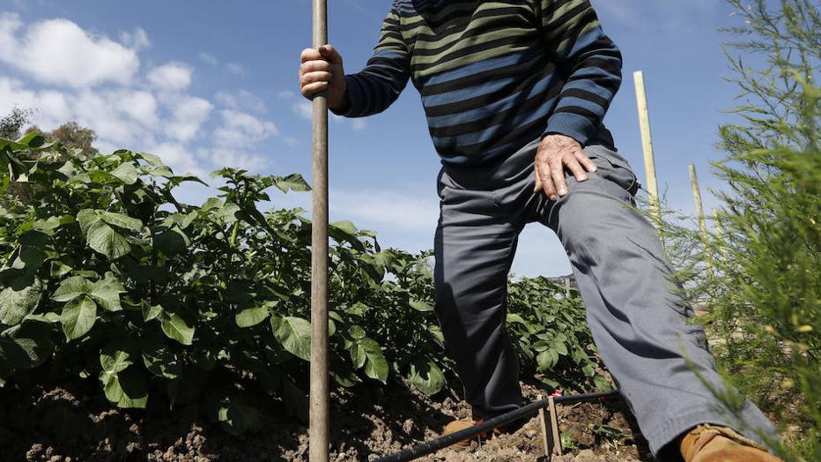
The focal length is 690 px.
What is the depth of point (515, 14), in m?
1.64
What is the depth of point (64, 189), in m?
1.47
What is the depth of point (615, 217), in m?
1.27
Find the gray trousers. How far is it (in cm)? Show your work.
Position in the image: (599, 280)
Opposite edges: (438, 181), (764, 440)
Apparent size = √((764 − 438)² + (440 − 181)²) = 416 px
Physical size ≈ 79.7 cm
Distance from the camera = focal length × physical size ÷ apparent size = 690 × 79.7 ÷ 416 = 132.2 cm
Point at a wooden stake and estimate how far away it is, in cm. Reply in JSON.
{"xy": [319, 227], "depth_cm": 137.9}
